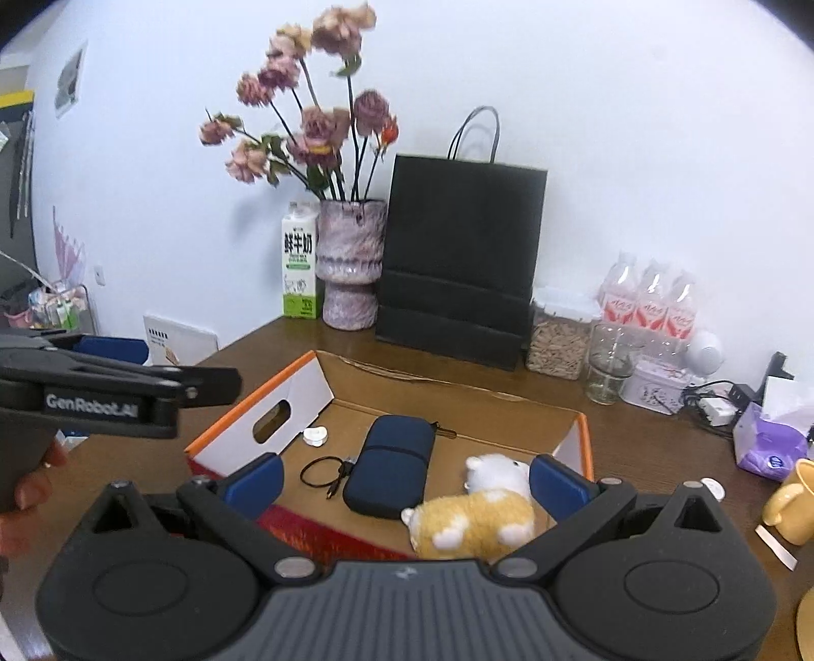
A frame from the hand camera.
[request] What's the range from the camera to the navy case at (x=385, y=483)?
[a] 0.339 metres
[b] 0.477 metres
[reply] a
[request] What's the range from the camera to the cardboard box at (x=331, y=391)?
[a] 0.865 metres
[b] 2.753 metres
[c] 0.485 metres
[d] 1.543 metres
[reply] c
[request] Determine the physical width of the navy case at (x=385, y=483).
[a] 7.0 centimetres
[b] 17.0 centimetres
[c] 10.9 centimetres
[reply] a
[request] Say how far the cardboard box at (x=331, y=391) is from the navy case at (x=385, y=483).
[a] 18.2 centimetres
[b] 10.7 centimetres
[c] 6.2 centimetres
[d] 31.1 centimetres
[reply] a
